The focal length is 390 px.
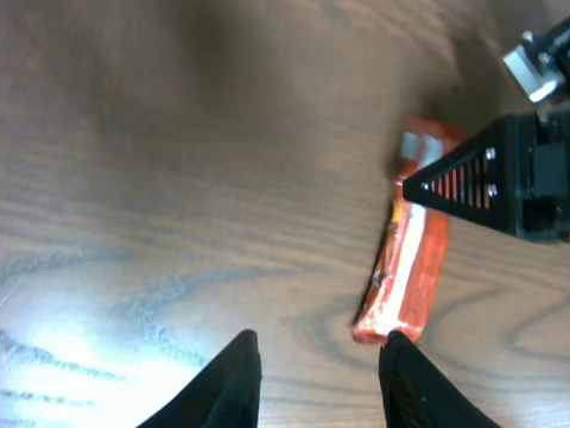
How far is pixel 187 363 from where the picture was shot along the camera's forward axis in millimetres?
238

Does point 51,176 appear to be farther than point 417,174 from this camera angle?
No

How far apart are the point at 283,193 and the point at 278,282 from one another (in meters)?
0.06

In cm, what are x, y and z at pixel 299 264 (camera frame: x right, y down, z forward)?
(1.1, 3.4, 26.3)

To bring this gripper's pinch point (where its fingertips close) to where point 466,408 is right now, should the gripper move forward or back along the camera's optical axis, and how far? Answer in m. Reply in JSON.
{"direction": "back", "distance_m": 0.039}

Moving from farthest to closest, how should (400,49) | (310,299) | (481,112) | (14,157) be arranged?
(481,112) > (400,49) > (310,299) > (14,157)

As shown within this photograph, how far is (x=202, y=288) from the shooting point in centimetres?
24.2

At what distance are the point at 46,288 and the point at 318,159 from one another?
0.580 feet

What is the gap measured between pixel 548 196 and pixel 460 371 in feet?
0.61

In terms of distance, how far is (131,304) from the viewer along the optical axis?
9.00 inches

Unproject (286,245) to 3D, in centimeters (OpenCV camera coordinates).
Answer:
(0.2, 2.1, 25.9)

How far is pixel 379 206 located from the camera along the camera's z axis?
283 mm

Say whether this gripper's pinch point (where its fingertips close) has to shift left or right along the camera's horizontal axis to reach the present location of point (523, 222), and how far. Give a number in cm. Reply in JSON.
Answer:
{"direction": "right", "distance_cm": 11.5}

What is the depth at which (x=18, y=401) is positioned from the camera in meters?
0.21

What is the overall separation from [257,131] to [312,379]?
0.17 m

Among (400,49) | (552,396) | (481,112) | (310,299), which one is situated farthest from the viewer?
(552,396)

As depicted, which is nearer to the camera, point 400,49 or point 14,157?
point 14,157

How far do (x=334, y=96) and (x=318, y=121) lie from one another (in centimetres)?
2.2

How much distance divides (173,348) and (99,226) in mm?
83

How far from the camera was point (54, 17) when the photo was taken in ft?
0.71

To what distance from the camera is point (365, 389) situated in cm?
27.8

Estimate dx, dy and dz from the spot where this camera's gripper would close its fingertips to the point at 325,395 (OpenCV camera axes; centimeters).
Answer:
(2.2, 9.3, 17.3)

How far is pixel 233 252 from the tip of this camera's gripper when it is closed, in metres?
0.16

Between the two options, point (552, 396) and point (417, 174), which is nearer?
point (417, 174)

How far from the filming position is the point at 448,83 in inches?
12.06

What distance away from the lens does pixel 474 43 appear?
316mm

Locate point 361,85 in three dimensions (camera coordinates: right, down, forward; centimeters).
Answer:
(5.6, -9.5, 27.9)
